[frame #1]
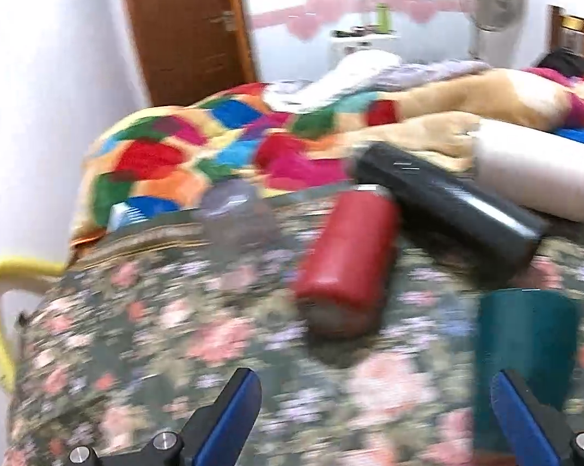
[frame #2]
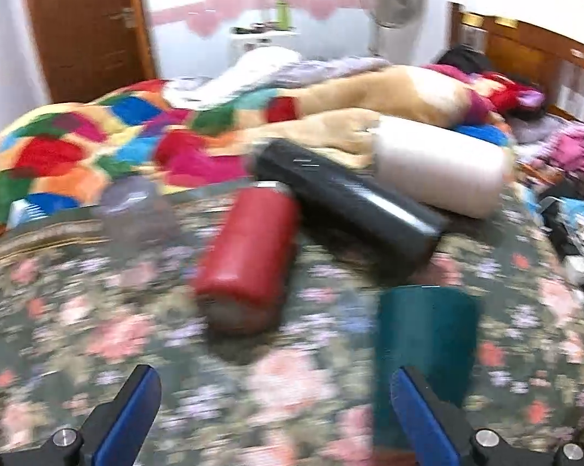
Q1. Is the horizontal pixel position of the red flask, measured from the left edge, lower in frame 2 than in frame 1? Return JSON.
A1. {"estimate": "yes"}

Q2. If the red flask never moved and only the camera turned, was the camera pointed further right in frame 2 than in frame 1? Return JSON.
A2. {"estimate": "yes"}

